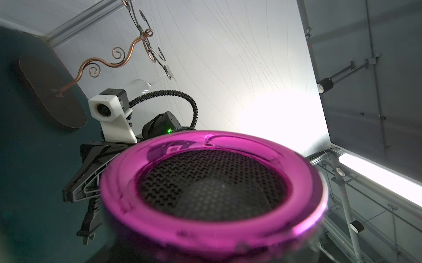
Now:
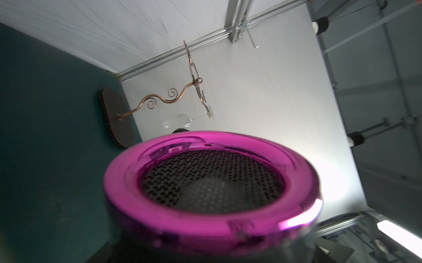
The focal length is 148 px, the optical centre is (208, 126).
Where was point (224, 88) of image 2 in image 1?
[187, 42]
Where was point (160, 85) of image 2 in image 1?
[108, 46]
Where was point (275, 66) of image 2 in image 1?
[243, 8]
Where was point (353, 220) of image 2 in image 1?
[320, 158]
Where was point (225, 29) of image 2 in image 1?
out of view
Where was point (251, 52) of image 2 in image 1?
out of view
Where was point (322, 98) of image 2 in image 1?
[294, 43]
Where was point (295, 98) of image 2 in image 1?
[266, 46]
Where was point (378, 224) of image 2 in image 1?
[339, 157]
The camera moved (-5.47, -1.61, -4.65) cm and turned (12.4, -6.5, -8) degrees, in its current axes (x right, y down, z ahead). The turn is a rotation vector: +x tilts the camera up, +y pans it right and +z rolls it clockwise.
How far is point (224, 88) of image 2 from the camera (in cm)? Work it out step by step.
In image 1: (187, 42)
Lens distortion: small, but non-square pixels can throw off triangulation
Depth ≈ 73.0 cm
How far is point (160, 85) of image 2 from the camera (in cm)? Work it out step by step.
In image 1: (108, 46)
Lens distortion: small, but non-square pixels can throw off triangulation
Depth ≈ 73.0 cm
